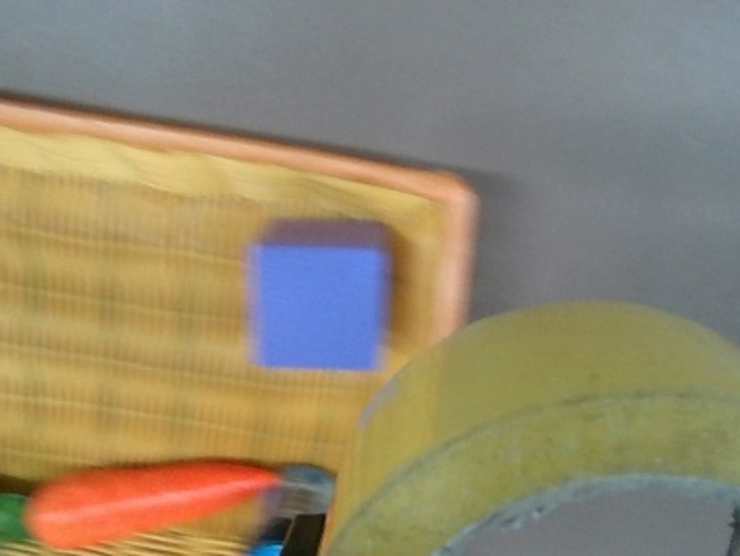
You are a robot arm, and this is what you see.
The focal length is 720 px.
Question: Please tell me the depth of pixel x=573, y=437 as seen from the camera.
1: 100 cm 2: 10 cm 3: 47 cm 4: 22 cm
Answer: 2: 10 cm

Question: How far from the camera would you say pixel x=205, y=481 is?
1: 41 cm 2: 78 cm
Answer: 1: 41 cm

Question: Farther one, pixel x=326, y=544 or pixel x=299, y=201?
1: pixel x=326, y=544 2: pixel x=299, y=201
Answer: 2: pixel x=299, y=201

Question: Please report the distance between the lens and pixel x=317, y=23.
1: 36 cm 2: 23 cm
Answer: 1: 36 cm

